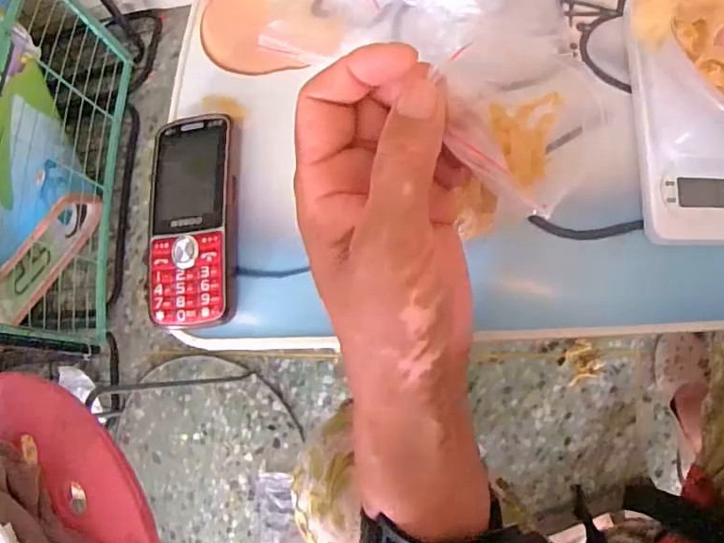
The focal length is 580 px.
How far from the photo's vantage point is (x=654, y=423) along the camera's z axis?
2.512 ft

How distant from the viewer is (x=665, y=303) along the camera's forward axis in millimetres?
298

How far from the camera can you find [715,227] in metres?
0.284

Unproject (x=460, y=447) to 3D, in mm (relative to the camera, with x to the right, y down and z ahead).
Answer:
(42, 79, 249)

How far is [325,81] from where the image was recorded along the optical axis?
22.0 centimetres

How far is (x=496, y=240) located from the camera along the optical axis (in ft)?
1.015

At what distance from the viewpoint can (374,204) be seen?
203 mm

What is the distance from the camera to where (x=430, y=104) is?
20.5 centimetres

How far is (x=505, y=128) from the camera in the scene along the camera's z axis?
0.278m

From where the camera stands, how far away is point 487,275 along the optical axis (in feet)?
1.014
